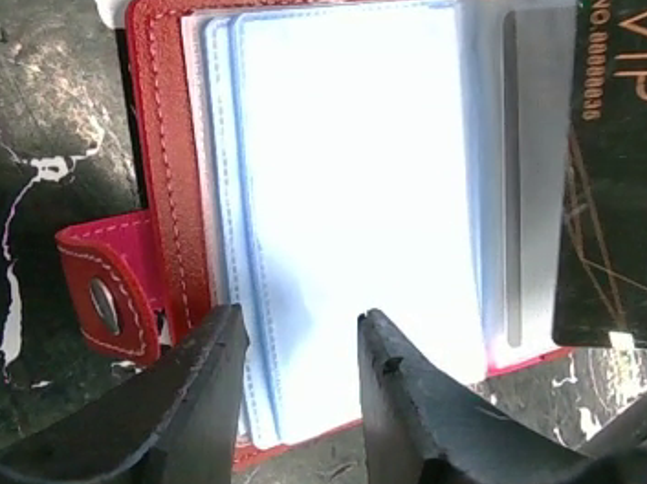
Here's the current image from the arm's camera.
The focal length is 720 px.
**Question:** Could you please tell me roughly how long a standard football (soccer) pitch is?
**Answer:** About 105 metres

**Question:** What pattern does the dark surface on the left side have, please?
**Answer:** White, marble-like veins

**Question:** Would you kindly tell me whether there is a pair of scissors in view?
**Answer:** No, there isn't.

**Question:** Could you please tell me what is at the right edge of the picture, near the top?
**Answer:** It is a dark card with gold-coloured lettering and lines on it.

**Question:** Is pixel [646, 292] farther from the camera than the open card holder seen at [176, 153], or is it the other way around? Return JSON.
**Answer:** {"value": "pixel [646, 292]"}

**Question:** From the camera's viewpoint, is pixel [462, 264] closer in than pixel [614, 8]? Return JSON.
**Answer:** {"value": false}

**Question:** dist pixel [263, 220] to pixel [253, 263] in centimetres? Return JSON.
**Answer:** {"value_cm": 0.9}

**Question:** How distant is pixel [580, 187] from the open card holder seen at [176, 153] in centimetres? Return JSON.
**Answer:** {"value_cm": 8.5}

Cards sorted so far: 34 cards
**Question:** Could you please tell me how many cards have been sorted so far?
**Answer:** So far, 34 cards have been sorted.

